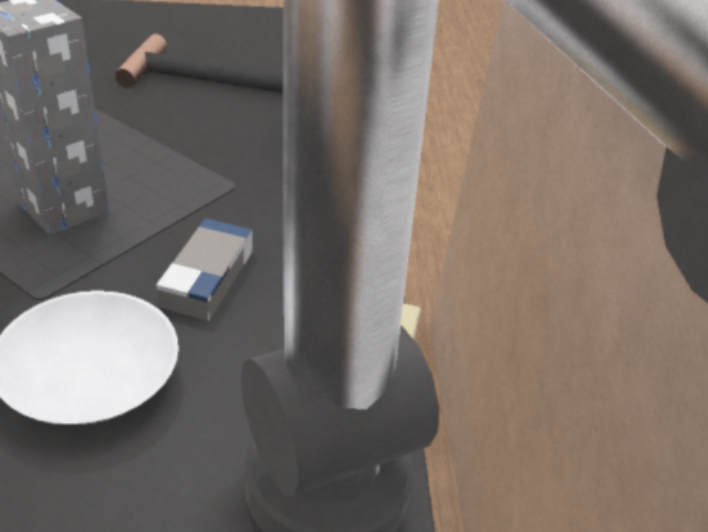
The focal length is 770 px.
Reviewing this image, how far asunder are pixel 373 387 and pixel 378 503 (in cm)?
10.5

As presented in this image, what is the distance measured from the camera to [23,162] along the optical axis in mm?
710

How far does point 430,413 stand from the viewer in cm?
47.0

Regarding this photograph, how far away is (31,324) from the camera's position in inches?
24.26

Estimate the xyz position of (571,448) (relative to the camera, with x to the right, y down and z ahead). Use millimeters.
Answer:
(236, 201, 862)

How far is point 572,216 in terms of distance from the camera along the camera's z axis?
2.972 ft

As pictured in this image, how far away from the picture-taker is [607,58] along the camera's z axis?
0.284m

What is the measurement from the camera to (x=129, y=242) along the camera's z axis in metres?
0.743

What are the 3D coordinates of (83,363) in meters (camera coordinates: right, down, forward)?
(-0.221, 0.079, 0.613)

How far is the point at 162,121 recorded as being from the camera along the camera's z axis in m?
0.931

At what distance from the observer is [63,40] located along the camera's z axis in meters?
0.650

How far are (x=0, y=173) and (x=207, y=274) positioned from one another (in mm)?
306

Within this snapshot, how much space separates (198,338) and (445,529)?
79.9 centimetres

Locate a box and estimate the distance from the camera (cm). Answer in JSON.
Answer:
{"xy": [205, 269], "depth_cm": 68.1}

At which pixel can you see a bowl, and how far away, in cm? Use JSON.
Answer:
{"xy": [83, 358], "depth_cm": 61.7}

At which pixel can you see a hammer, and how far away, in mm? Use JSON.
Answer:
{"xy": [191, 69], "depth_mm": 1004}
